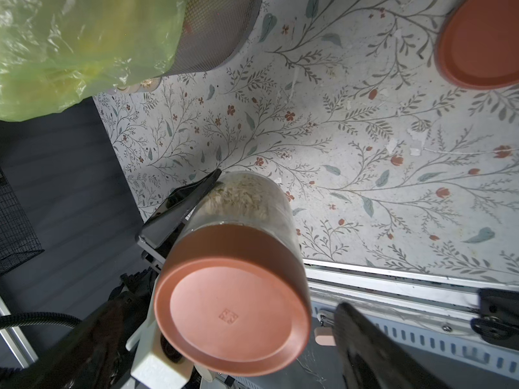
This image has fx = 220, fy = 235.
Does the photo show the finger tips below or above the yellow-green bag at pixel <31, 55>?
The finger tips appear below the yellow-green bag at pixel <31, 55> in the photo.
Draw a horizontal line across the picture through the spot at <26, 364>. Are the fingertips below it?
No.
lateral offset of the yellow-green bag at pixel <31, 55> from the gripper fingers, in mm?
Just about 114 mm to the left.
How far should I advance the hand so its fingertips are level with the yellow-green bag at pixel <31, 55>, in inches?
Roughly 3.2 in ahead of the tips.
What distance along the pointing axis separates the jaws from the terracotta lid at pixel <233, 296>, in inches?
Still 0.4 in.
